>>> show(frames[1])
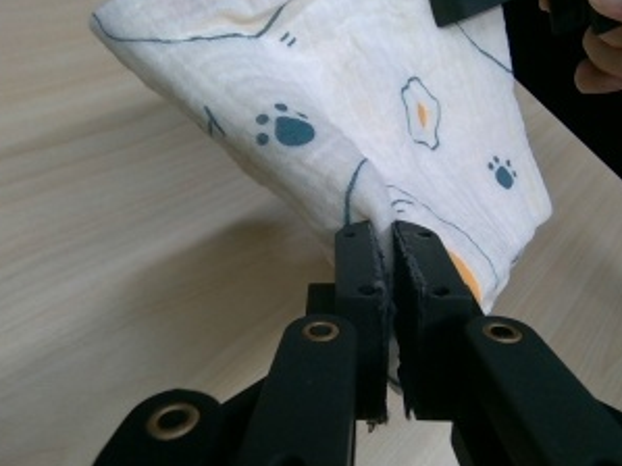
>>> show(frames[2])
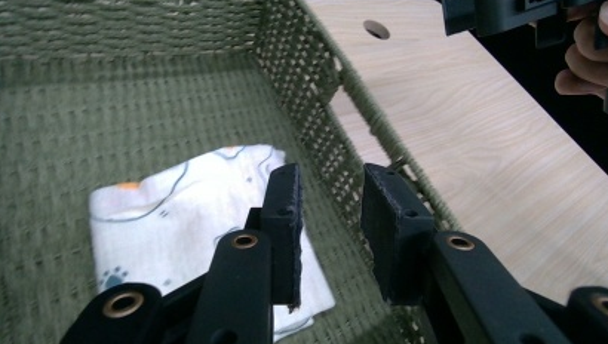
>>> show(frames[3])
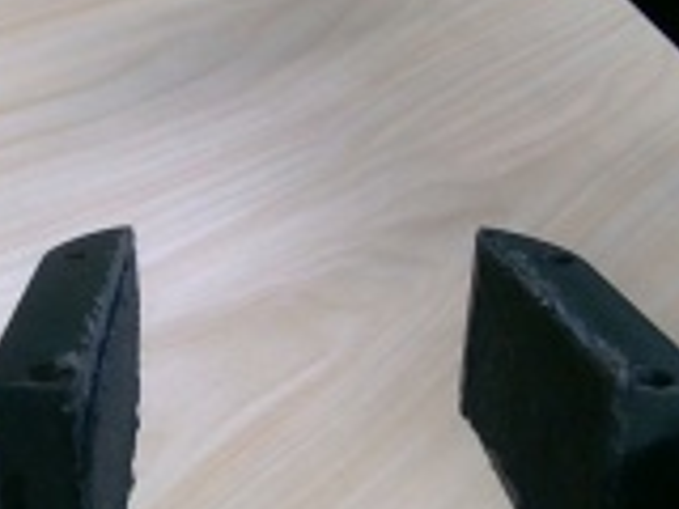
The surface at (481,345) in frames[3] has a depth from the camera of 101 mm.
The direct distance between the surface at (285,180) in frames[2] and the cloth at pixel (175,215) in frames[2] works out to 179 mm.
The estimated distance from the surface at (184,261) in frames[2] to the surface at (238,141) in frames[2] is 130 mm.
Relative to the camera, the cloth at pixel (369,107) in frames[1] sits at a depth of 165 mm.
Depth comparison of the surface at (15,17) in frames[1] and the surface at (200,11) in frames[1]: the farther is the surface at (15,17) in frames[1].
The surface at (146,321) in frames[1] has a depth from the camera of 211 mm.
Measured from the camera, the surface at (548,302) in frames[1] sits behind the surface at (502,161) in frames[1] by 98 mm.
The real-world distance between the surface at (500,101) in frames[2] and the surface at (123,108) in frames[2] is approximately 560 mm.
